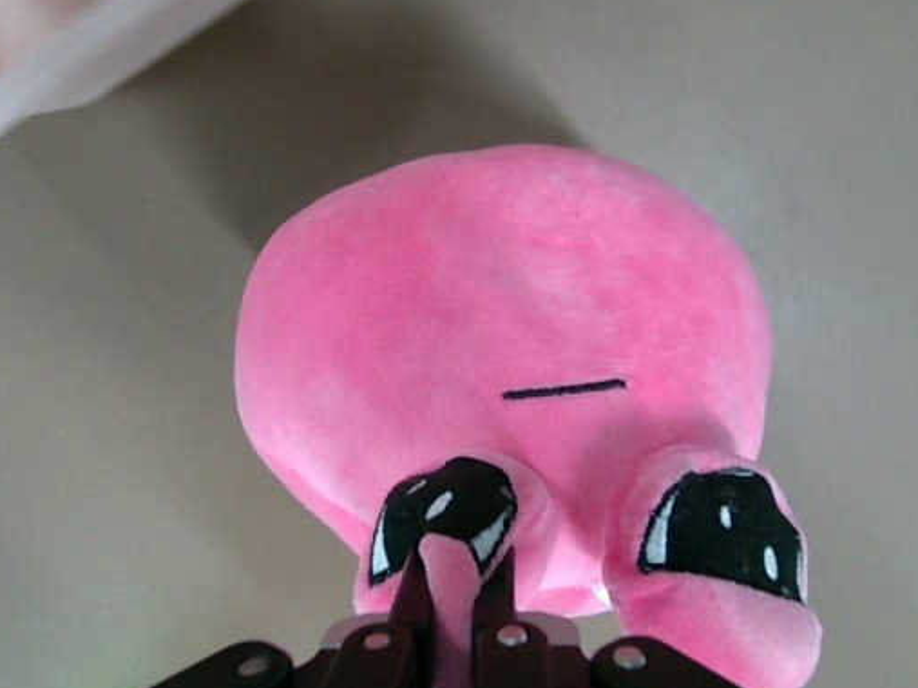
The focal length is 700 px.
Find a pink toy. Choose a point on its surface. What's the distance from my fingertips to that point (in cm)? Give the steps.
Where the fingertips would meet: pixel (461, 582), depth ≈ 16.4 cm
Pink toy: pixel (506, 346), depth ≈ 20.8 cm
Ahead = object depth - fingertip depth = 20.8 - 16.4 = 4.4 cm
Right of the fingertips ≈ 1.0 cm
Down from the fingertips ≈ -5.4 cm
Straight-line distance = √(ahead² + right² + down²) = √(4.4² + 1.0² + (-5.4)²) = 7.0 cm
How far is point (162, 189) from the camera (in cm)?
40.2
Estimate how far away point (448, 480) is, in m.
0.158
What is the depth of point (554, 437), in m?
0.192
